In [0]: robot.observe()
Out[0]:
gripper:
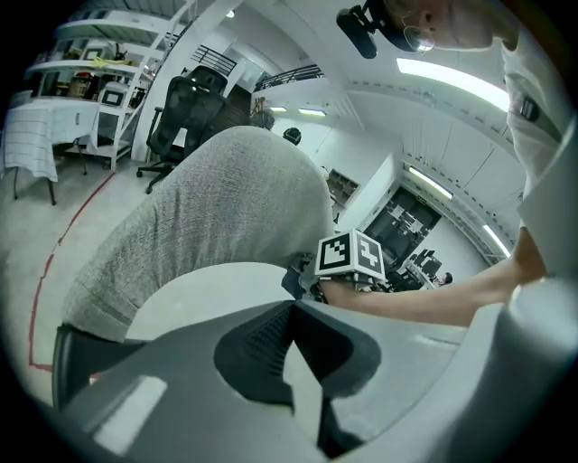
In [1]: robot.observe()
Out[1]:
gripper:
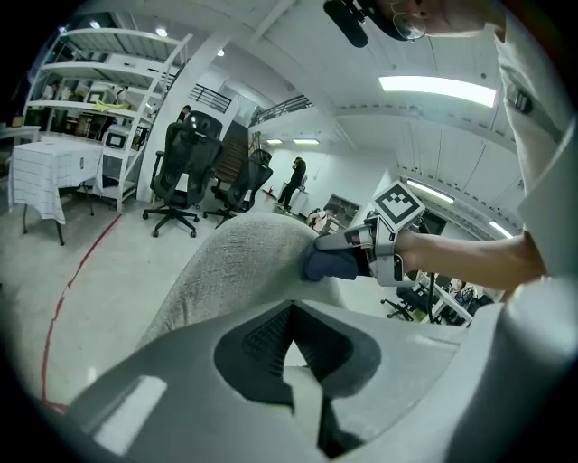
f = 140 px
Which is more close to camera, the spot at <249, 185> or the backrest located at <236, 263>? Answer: the backrest located at <236, 263>
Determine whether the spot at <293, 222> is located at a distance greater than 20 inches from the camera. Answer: no
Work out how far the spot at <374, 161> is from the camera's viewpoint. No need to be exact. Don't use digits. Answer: one hundred seven inches
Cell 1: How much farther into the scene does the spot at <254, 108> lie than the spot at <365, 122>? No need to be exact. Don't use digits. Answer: one hundred forty inches
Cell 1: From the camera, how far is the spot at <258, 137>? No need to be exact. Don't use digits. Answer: one hundred ninety-five inches
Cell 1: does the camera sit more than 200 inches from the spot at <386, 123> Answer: no
